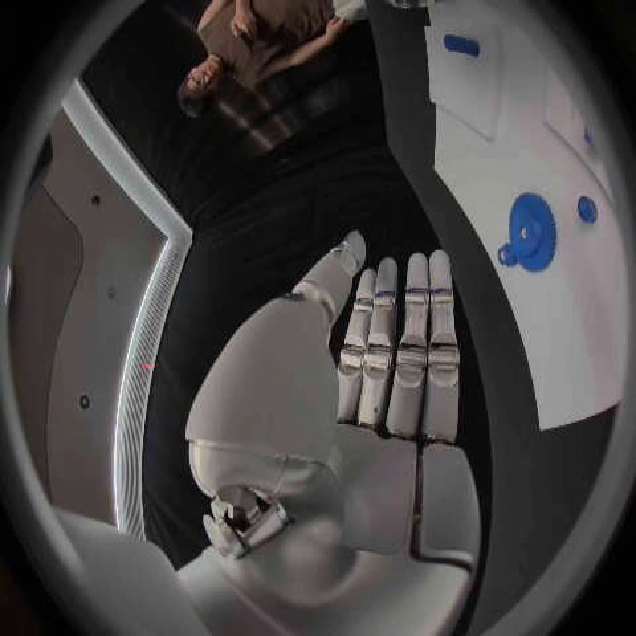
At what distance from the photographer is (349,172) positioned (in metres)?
0.944

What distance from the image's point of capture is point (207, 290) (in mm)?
1112

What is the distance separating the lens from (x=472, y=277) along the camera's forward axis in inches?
9.33

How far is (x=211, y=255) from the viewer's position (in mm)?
1246

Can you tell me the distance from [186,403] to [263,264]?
2.760 ft

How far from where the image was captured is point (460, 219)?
0.231 m

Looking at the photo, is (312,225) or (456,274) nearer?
(456,274)

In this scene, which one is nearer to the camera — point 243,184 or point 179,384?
point 179,384

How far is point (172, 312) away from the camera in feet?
4.136

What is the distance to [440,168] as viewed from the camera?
0.241 m

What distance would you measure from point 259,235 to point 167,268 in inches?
40.68

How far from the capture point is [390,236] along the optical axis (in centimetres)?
72.1

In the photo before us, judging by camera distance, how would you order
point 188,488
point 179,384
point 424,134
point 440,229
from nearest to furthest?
point 424,134, point 440,229, point 188,488, point 179,384

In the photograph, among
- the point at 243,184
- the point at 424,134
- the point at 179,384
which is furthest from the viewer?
the point at 243,184

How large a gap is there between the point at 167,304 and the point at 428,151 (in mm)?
1897

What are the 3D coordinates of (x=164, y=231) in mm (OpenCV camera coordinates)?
(-1426, -642, 1223)

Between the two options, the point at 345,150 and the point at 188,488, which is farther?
the point at 345,150

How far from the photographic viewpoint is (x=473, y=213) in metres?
0.189

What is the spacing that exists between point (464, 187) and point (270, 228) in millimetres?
1035

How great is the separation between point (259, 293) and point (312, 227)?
1.288ft

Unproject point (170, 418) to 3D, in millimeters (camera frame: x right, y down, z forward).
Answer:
(-1028, 548, 911)

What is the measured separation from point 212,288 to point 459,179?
51.26 inches

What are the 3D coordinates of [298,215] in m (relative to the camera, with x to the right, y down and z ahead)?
(-0.124, -0.477, 0.979)
